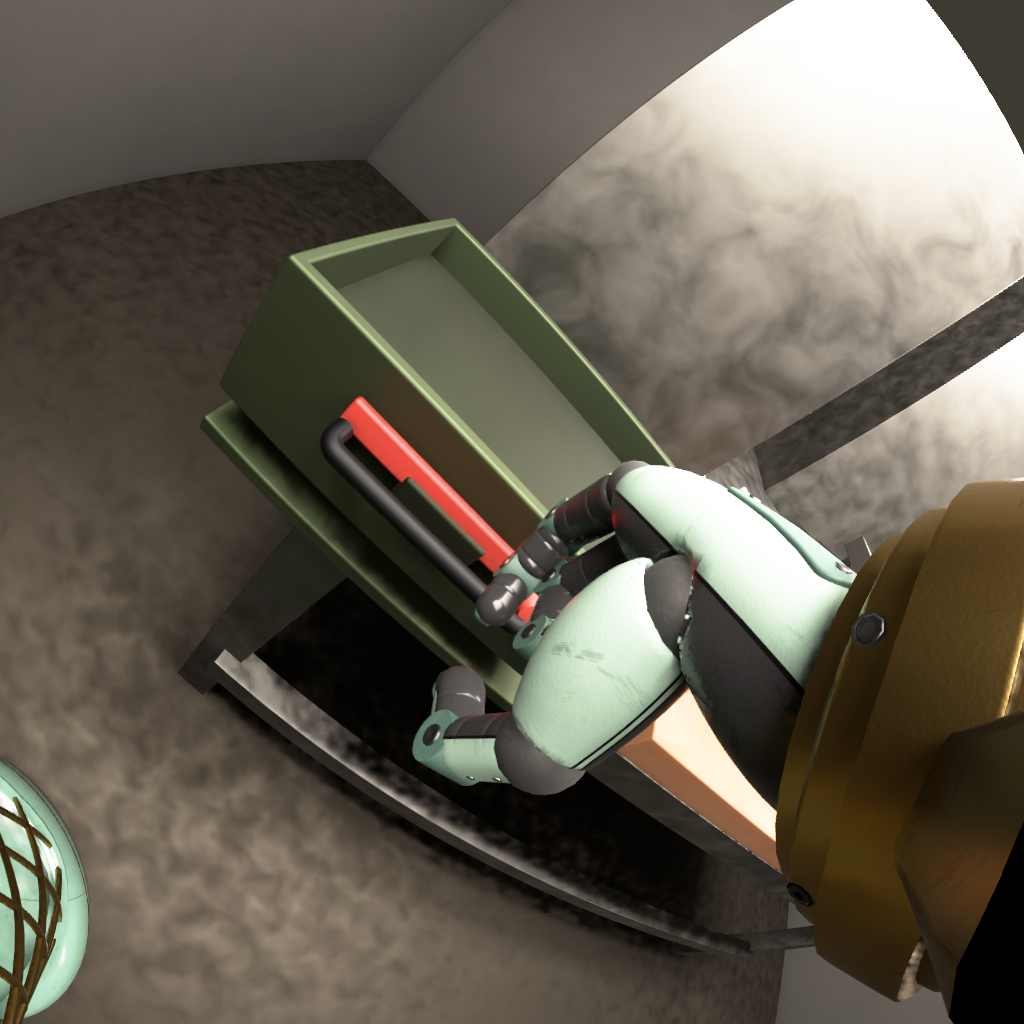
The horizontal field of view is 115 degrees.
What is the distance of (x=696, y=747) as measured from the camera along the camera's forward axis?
15.78 inches

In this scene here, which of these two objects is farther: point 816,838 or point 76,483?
point 76,483

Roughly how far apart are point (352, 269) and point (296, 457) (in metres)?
0.102

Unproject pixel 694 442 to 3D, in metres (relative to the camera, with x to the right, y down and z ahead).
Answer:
(0.161, -0.061, 0.428)

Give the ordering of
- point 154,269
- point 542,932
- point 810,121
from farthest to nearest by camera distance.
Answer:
point 154,269 → point 542,932 → point 810,121

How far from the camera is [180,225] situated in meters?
1.140

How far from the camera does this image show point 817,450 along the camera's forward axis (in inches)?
49.34

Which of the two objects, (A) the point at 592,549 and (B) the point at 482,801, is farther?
(B) the point at 482,801

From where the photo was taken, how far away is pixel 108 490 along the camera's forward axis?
76.8cm

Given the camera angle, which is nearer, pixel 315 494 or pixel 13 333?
pixel 315 494

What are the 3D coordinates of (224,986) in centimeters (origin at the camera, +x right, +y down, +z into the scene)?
(-47.4, 78.3, 48.4)

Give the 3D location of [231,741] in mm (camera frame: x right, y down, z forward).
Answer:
(-496, 406, 749)

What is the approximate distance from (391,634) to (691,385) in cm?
91.3

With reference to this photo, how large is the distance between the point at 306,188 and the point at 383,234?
2011 millimetres

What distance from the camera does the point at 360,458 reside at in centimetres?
23.0

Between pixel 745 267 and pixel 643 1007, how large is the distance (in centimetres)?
178.9

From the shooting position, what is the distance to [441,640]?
29.8 centimetres

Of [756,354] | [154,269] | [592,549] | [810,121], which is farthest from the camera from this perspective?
[154,269]

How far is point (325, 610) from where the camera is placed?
102.2 centimetres

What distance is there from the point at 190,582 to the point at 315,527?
758mm

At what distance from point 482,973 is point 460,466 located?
3.868ft

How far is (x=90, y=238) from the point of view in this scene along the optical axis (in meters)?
0.890

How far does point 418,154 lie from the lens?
6.913 feet
